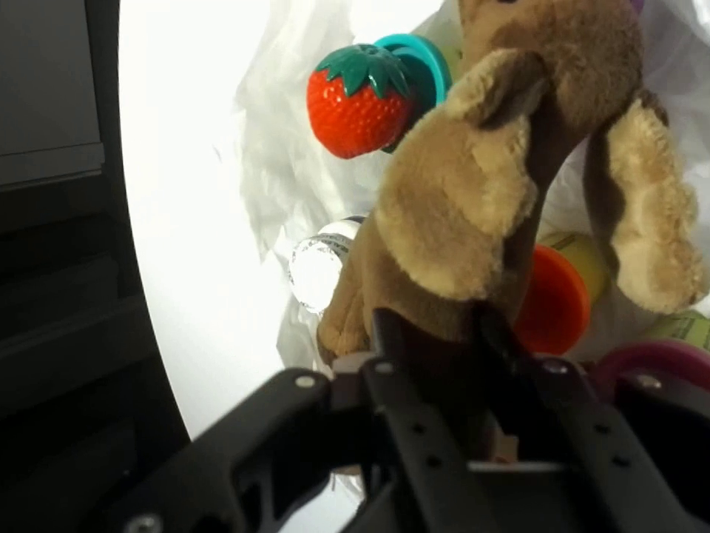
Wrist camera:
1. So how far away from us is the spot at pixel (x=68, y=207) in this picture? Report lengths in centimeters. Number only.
205.3
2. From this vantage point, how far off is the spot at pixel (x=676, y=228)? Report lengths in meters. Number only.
0.135
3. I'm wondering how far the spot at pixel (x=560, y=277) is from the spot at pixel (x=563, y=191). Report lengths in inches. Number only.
2.1
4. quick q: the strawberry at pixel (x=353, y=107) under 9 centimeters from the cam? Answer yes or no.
No.
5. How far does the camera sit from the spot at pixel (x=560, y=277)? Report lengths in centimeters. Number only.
21.6
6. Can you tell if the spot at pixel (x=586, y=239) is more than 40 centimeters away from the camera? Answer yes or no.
No.
